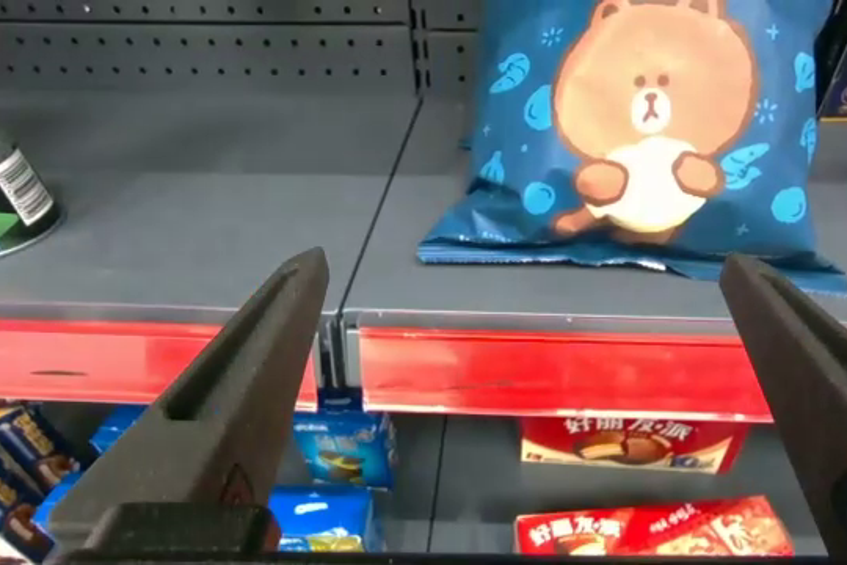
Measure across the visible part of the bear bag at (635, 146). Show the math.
Physical span ≈ 15.1 cm
Edges: (471, 146), (814, 146)
Span in pixels = 814 - 471 = 343 px
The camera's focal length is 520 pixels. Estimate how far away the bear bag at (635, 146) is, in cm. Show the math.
Depth = focal length × physical span / span in pixels = 520 × 15.1 / 343 = 22.9 cm
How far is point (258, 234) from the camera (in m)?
0.280
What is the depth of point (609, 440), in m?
0.564
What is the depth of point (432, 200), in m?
0.304
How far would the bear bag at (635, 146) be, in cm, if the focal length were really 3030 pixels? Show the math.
Depth = focal length × physical span / span in pixels = 3030 × 15.1 / 343 = 133.4 cm
